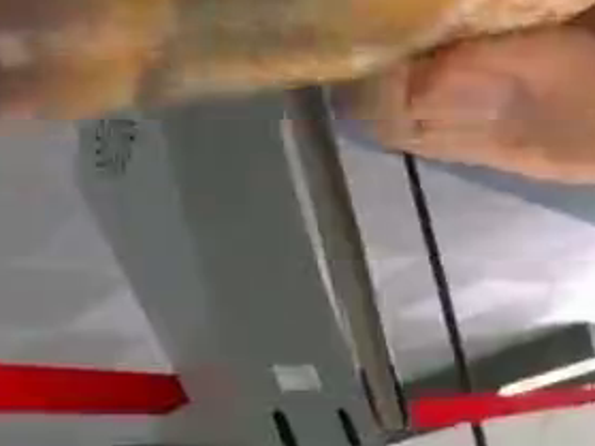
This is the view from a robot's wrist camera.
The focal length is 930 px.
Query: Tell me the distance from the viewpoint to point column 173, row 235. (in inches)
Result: It's roughly 41.2 in from the lens.
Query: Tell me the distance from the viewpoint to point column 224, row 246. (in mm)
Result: It's roughly 1048 mm from the lens.
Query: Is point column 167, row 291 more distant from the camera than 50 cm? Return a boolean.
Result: true
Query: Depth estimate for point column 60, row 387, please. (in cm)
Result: I'd estimate 94.7 cm.
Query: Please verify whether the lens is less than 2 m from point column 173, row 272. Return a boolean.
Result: true
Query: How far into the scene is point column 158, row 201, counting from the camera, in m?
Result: About 1.072 m.
